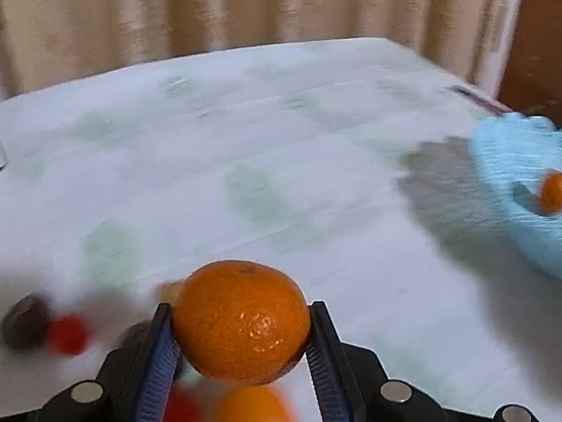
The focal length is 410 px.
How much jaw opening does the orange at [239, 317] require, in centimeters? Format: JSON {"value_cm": 4}
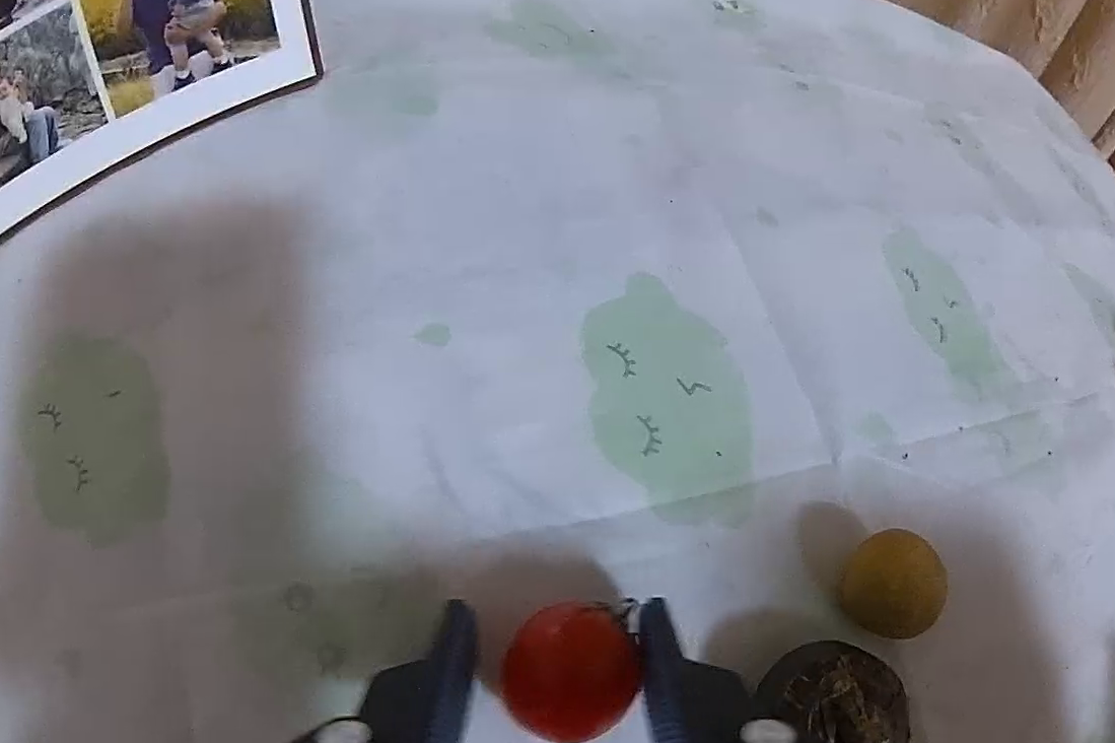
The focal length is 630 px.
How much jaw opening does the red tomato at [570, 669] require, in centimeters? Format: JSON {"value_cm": 3}
